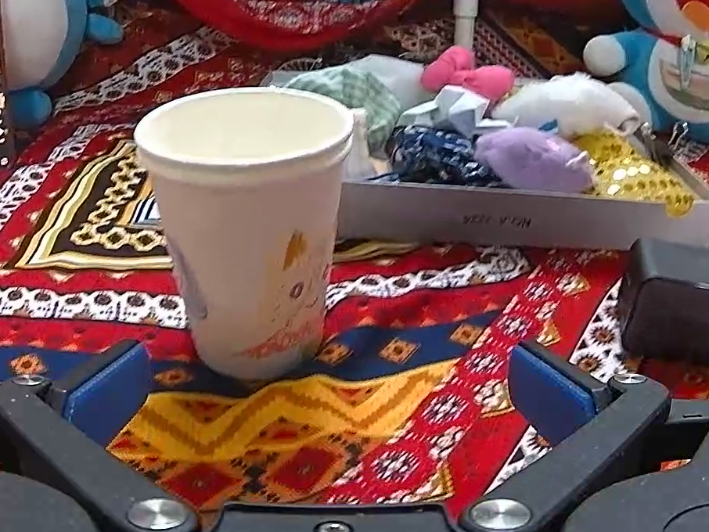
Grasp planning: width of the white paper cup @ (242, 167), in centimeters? 6.0 cm wide.
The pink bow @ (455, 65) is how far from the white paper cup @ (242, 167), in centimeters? It's about 29.4 cm.
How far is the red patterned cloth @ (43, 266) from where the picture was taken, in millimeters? The depth is 273 mm.
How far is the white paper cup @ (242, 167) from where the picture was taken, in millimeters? Around 168 mm.
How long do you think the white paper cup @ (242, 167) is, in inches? around 4.4 in
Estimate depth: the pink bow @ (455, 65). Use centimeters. It's roughly 42.1 cm from the lens.
